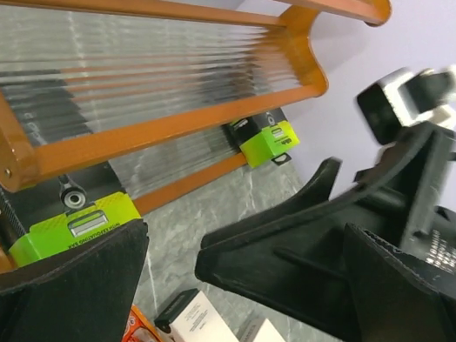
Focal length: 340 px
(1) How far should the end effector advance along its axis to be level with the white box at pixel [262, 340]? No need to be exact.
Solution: About 50 millimeters.
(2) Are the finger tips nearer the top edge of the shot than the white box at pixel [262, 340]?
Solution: Yes.
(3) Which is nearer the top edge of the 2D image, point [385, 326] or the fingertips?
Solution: The fingertips.
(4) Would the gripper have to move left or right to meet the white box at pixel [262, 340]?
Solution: Right.
